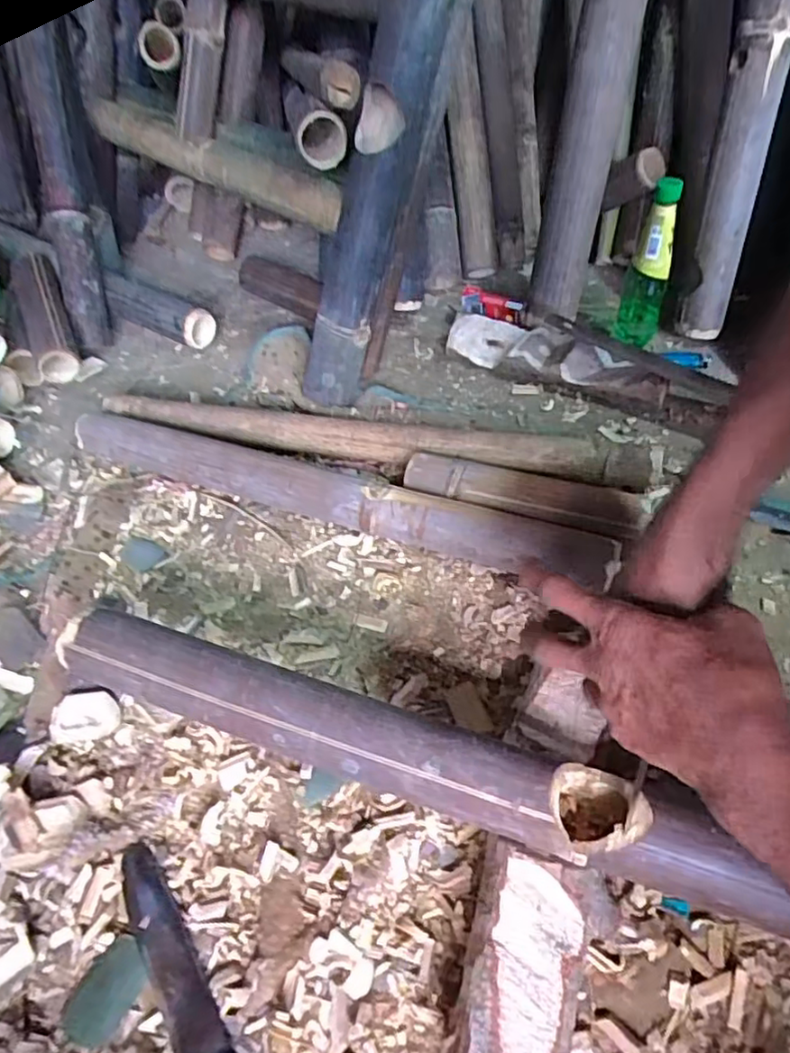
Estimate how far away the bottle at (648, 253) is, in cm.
82.5
